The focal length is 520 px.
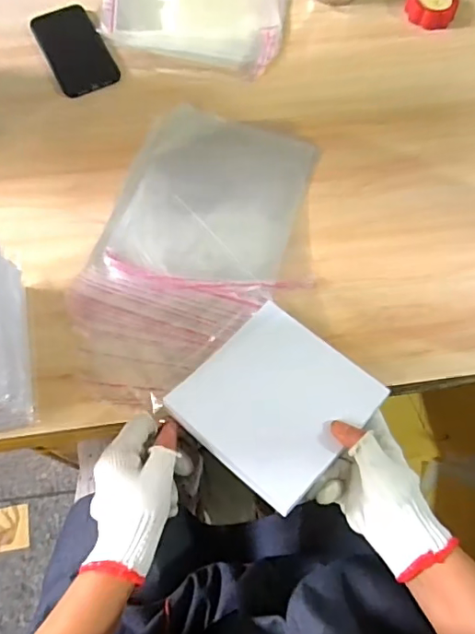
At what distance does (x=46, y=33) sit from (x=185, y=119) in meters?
0.239

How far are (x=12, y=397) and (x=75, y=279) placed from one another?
178mm

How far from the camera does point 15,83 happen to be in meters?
0.667

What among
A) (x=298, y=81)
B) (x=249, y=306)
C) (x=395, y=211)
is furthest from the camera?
(x=298, y=81)

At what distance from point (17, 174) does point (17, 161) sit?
21 mm

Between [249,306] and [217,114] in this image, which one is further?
[217,114]

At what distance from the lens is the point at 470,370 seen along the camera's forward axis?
21.48 inches

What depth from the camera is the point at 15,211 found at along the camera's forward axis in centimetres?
57.9

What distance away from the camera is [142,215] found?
0.596m

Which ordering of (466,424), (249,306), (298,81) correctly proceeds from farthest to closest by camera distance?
(466,424), (298,81), (249,306)

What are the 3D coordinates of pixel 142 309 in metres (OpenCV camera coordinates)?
(-0.101, -0.008, 0.554)

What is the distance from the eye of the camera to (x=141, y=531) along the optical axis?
0.418m

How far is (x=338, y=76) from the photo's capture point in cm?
69.6

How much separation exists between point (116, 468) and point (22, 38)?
59.0 centimetres

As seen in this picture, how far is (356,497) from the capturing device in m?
0.465

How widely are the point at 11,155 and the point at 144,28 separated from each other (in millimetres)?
259

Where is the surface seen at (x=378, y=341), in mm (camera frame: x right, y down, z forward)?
(148, 26, 550)

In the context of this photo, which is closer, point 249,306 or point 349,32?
point 249,306

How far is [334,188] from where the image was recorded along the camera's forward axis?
0.608 metres

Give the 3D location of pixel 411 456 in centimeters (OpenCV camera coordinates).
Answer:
(35.3, 28.3, 106.0)

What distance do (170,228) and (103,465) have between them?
271 millimetres

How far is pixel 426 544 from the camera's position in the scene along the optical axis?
1.364 feet

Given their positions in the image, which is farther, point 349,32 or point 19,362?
point 349,32
